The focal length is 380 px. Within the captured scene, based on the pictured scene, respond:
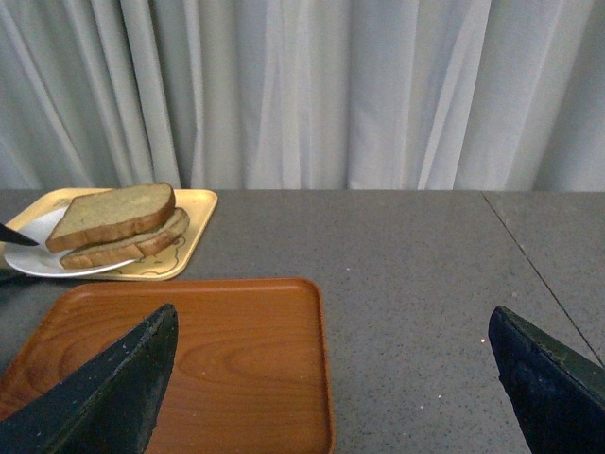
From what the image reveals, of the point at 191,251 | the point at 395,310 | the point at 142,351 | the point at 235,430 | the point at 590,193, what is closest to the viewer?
the point at 142,351

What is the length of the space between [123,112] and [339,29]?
358 mm

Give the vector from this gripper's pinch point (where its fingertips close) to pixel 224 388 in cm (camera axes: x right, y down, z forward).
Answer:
(-8.0, 12.2, 24.6)

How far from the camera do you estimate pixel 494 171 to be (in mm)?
630

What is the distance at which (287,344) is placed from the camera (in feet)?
1.270

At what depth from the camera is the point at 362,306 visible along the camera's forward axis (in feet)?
1.420

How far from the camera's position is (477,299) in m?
0.443

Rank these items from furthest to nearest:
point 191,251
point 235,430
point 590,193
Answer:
point 590,193 > point 191,251 > point 235,430

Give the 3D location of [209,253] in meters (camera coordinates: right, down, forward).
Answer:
(-0.130, 0.030, 0.526)

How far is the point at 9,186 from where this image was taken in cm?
70.4

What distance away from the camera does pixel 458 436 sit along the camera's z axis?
1.018 feet

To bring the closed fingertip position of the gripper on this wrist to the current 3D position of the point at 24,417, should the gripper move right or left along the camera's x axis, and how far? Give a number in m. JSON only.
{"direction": "left", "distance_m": 0.054}

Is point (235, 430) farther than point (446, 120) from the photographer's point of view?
No

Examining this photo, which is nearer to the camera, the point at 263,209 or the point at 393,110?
the point at 393,110

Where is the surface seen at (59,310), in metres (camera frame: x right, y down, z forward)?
(-0.281, 0.091, 0.431)

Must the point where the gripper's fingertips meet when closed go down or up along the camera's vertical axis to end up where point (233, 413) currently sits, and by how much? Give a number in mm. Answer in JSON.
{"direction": "down", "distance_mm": 136}

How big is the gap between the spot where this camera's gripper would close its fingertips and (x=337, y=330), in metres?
0.317

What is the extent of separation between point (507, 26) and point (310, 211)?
0.377 meters

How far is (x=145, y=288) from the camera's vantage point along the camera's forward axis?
1.506 ft

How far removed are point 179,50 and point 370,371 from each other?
52.0cm

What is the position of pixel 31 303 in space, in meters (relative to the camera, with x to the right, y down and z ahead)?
(-0.323, 0.085, 0.445)

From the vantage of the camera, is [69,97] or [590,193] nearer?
[69,97]

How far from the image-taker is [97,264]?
45.7cm

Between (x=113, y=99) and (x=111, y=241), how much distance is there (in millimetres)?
262

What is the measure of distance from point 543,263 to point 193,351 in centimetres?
45.5

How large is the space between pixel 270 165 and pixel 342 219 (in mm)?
160

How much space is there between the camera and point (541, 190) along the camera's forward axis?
68.9 cm
